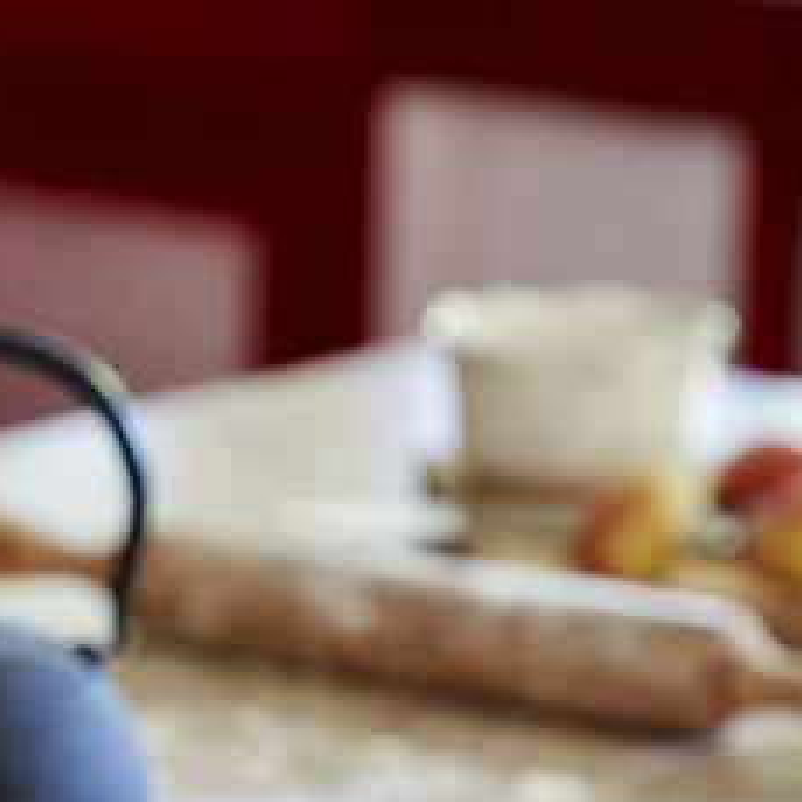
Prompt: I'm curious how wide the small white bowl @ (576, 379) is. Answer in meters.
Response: Approx. 0.107 meters.

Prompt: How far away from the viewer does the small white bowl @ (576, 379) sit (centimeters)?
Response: Approx. 203.4 centimeters.

